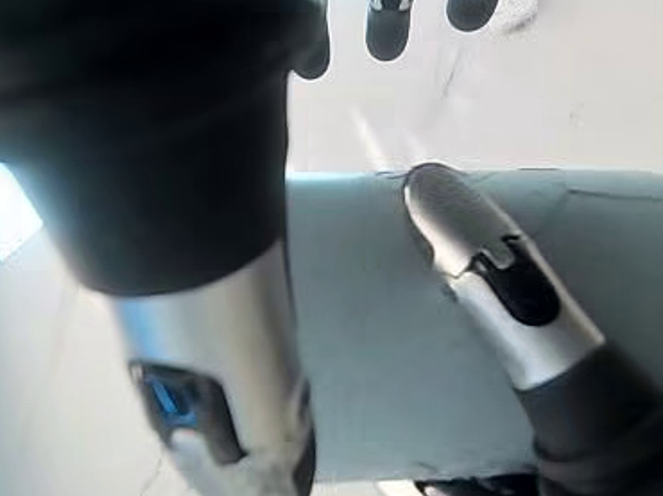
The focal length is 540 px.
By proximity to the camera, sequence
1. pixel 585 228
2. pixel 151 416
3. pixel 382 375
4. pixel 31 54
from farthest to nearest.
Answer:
1. pixel 585 228
2. pixel 382 375
3. pixel 151 416
4. pixel 31 54

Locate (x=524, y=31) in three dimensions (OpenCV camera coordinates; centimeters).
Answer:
(28.0, -31.8, 79.5)

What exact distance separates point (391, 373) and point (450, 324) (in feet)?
0.046

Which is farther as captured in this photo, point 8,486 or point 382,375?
point 8,486

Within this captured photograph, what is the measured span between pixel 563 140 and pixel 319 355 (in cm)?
76.4

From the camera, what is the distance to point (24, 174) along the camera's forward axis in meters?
0.047

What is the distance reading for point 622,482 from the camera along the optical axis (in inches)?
4.30

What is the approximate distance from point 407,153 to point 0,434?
3.515ft

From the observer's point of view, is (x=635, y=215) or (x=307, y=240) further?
(x=635, y=215)

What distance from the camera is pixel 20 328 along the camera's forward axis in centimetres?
115.9

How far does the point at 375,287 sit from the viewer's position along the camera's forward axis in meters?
0.103

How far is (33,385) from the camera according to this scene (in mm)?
1134

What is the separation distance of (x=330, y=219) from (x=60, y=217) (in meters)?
0.062

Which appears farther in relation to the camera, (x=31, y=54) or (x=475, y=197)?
(x=475, y=197)

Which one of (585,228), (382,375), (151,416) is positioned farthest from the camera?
(585,228)

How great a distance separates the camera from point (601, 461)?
107 mm

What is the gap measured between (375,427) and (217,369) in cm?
5.8

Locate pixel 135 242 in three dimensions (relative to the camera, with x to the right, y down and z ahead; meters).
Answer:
(-0.019, -0.001, 0.052)

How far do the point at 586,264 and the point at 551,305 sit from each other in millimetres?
29

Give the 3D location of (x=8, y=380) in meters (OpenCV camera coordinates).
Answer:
(-0.717, 0.293, 1.181)

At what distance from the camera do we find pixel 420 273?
0.337 ft

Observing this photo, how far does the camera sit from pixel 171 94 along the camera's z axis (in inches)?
1.79

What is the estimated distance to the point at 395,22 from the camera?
0.176 m
